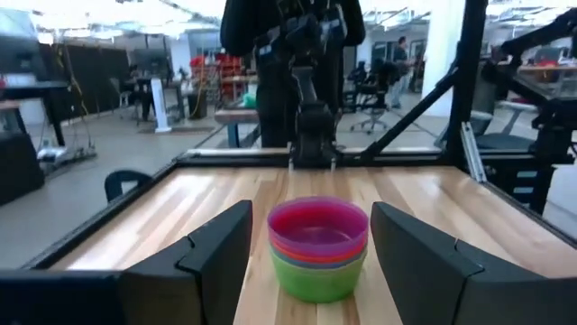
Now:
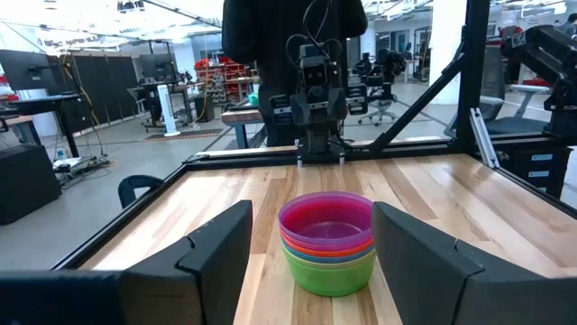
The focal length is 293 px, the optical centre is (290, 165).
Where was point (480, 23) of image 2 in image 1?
[474, 39]
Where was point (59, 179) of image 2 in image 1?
[43, 169]
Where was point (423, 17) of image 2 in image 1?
[419, 30]
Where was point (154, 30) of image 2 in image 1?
[151, 24]
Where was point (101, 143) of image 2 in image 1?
[89, 134]
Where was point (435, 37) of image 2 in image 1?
[429, 50]
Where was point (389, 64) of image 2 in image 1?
[383, 73]
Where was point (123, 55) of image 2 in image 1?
[118, 47]
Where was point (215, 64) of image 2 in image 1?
[210, 62]
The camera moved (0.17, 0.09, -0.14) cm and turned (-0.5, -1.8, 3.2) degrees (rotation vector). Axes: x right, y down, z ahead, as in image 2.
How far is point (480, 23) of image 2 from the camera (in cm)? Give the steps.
Same point in image 1: (474, 39)
Lens distortion: small
With the camera's turn undone = (474, 39) rotated by (0.5, 1.8, -3.2) degrees = (480, 23)
Parallax in x = 480 - 480 = 0 px, too small to triangulate
Depth ~ 62.4 cm
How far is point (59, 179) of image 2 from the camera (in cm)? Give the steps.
Same point in image 1: (43, 169)
Lens distortion: small
With the camera's turn undone = (43, 169) rotated by (0.5, 1.8, -3.2) degrees = (59, 180)
Parallax in y = 180 - 179 = 1 px, too small to triangulate
Depth ~ 346.8 cm
